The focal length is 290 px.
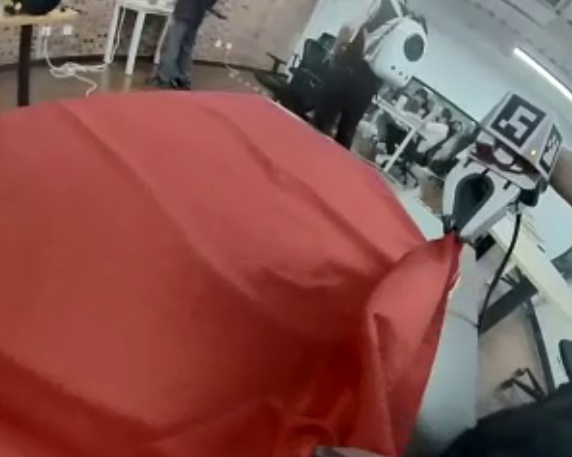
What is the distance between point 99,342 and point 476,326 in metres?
0.531

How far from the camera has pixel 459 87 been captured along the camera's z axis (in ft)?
14.799

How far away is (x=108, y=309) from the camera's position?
0.211m

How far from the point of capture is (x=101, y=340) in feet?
0.619

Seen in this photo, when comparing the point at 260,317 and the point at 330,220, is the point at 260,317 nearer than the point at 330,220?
Yes

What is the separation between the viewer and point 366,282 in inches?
14.20

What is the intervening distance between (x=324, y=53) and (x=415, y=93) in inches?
109.08

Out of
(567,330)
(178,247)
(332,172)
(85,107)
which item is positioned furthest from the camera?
(567,330)

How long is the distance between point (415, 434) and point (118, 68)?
13.142ft

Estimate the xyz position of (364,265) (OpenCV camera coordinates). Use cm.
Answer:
(10.9, 4.8, 39.1)

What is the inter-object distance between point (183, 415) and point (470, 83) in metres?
5.891

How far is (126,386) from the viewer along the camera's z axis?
0.557 feet

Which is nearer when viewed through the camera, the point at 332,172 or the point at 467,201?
the point at 467,201

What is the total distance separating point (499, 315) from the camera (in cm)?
128.4

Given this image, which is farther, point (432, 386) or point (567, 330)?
point (567, 330)

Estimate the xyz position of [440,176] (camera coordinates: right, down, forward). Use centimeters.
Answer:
(269.8, -102.8, 487.5)

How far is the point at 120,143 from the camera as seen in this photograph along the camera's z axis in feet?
1.313

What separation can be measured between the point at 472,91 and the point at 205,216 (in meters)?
5.719

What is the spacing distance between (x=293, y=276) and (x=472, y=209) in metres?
0.249

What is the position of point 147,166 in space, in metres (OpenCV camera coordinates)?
(-0.182, -0.087, 0.381)

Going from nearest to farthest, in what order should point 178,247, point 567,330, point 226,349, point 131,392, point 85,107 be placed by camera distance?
point 131,392, point 226,349, point 178,247, point 85,107, point 567,330

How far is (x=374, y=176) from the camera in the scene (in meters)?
0.715

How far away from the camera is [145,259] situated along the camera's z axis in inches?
10.41
